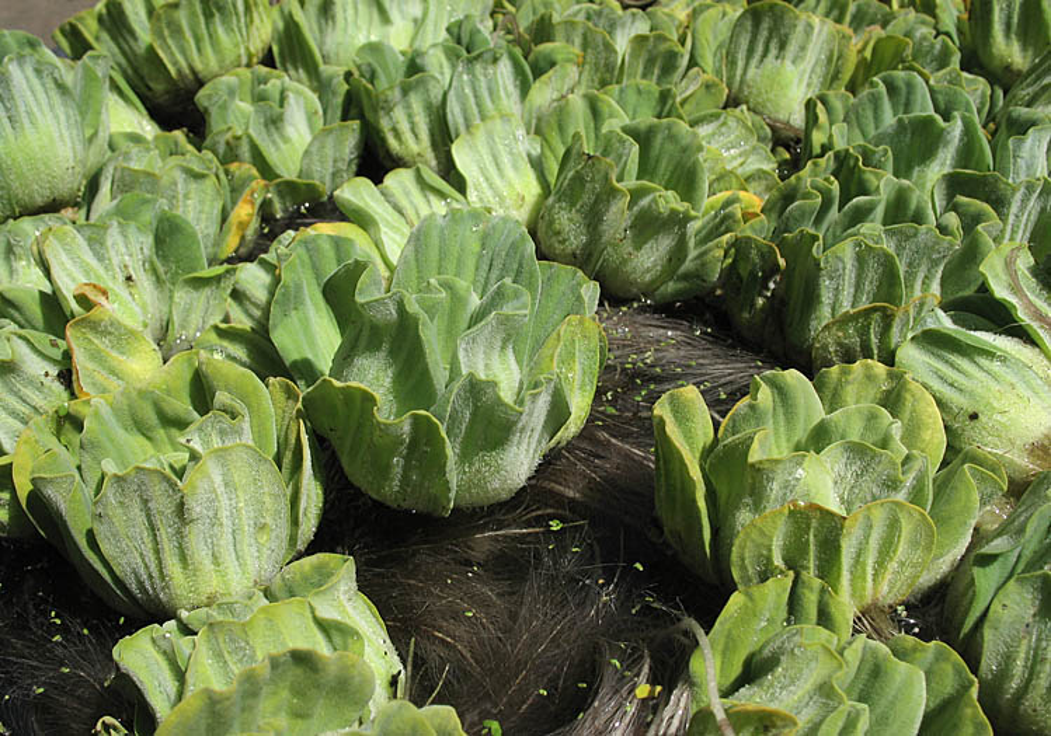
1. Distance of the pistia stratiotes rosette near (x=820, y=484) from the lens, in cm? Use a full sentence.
The distance from the camera to the pistia stratiotes rosette near (x=820, y=484) is 53.4 cm.
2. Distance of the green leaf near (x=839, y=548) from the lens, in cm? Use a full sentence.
The distance from the camera to the green leaf near (x=839, y=548) is 52.9 cm.
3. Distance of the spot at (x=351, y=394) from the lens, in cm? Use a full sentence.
The distance from the camera to the spot at (x=351, y=394) is 55.7 cm.
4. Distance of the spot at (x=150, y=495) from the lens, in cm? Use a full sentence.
The distance from the camera to the spot at (x=150, y=495) is 52.6 cm.
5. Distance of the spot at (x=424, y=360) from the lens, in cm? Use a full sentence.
The distance from the camera to the spot at (x=424, y=360) is 56.6 cm.
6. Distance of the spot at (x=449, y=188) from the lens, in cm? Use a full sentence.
The distance from the camera to the spot at (x=449, y=188) is 71.8 cm.
